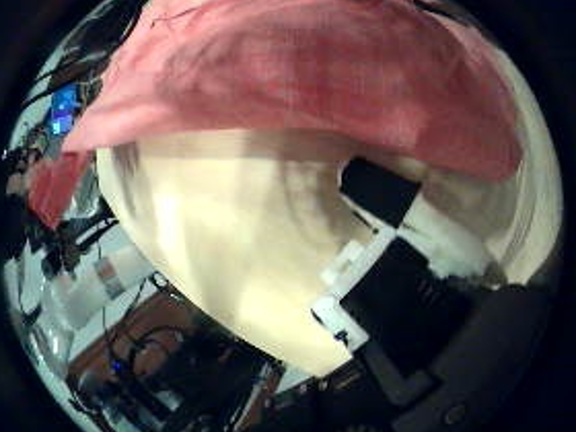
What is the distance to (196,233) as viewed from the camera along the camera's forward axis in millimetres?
134

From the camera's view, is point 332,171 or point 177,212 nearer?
point 332,171

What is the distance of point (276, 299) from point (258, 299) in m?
0.02

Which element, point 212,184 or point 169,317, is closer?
point 212,184

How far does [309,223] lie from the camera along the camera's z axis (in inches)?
3.58

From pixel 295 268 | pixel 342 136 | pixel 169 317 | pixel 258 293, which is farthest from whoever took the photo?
pixel 169 317

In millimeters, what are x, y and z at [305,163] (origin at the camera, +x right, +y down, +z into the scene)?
(9, -28, 80)

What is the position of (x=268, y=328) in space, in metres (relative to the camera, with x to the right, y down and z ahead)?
(-0.021, 0.127, 0.150)

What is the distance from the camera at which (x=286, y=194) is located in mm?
90

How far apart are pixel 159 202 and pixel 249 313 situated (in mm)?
166

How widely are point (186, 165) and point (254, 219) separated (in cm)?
7.6

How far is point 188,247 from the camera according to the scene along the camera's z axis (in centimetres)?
15.0

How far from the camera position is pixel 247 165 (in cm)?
9.2

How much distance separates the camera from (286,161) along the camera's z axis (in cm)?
8.3

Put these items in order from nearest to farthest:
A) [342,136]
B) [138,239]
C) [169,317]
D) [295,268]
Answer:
[342,136] < [295,268] < [138,239] < [169,317]

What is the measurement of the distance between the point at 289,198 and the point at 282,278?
63 mm

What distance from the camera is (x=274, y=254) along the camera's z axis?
108mm

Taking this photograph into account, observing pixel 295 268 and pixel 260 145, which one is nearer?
pixel 260 145

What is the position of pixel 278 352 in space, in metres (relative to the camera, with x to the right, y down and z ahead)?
(-0.010, 0.190, 0.169)

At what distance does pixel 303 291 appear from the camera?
0.364 ft

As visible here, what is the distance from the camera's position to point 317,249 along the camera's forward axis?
95 mm

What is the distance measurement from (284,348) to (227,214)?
7.16 inches

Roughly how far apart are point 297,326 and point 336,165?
0.471 ft
